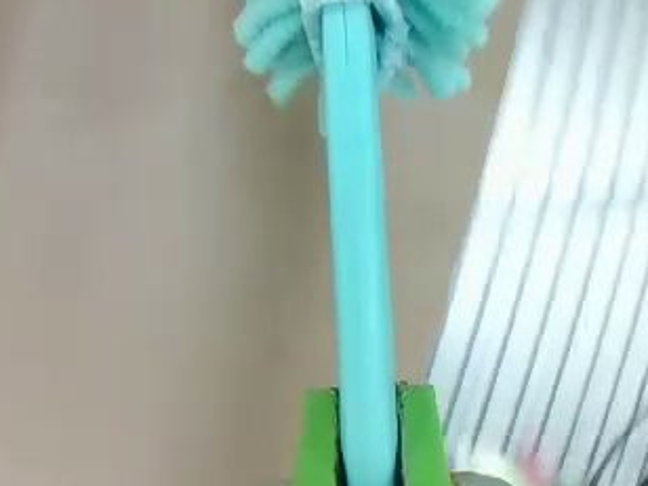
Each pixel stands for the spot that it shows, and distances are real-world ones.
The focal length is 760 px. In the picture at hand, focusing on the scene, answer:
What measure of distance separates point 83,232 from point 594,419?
0.475 m

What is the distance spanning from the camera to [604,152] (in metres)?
0.661

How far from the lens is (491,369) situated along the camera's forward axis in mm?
648

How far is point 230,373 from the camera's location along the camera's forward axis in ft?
1.560

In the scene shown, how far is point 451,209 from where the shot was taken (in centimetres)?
49.3

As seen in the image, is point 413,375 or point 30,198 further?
point 413,375

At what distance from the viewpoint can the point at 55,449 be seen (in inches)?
18.11

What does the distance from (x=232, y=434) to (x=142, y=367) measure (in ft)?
0.235

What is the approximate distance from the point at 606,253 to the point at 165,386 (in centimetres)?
41.2

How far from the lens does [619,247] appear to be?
664 millimetres

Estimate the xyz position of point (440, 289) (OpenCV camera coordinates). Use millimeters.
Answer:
(76, 30, 493)

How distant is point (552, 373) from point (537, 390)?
20mm

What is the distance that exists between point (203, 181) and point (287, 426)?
0.164m

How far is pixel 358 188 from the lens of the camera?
0.426 ft

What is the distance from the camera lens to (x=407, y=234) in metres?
0.490

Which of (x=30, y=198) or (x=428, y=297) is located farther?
(x=428, y=297)

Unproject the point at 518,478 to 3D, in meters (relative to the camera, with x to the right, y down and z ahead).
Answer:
(0.172, 0.209, 0.641)

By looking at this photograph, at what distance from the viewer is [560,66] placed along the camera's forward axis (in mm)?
654

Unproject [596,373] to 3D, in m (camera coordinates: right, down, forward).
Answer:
(0.247, 0.120, 0.660)

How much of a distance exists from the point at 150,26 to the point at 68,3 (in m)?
0.057
